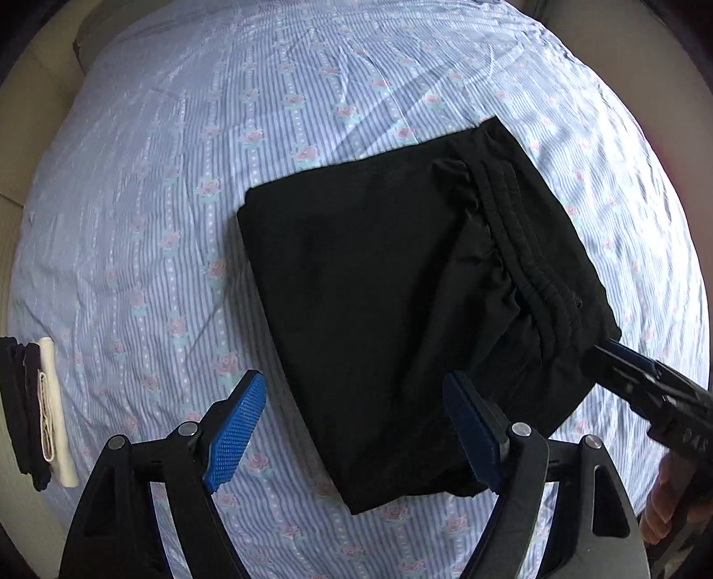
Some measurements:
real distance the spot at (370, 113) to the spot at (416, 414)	0.288 m
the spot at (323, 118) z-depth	0.253 m
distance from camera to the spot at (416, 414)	0.178 m
